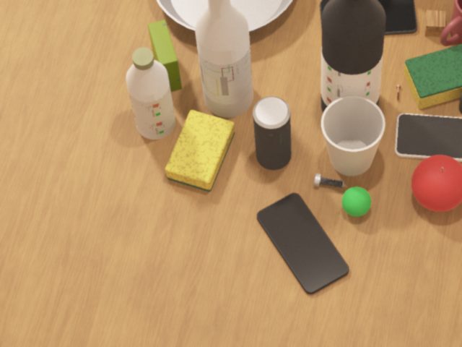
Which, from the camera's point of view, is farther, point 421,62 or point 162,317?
point 421,62

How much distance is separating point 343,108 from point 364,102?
33 millimetres

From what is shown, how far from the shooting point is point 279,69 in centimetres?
217.4

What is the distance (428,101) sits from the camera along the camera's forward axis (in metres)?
2.11

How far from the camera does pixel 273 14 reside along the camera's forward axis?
7.272 ft

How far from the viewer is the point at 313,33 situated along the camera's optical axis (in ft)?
7.22

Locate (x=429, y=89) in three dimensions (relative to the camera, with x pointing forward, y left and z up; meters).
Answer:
(2.101, -0.296, 0.126)

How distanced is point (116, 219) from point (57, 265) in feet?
0.36

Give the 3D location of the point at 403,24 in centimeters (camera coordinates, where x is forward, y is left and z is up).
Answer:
(219.2, -27.0, 23.2)

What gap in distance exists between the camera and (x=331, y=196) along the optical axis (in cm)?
206.8

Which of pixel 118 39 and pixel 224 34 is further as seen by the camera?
pixel 118 39

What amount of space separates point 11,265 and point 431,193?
61.5cm

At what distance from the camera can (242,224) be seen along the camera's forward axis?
6.741 ft

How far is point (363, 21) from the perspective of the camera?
189.5cm

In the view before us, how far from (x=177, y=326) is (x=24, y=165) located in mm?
354

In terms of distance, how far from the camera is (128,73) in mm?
2018
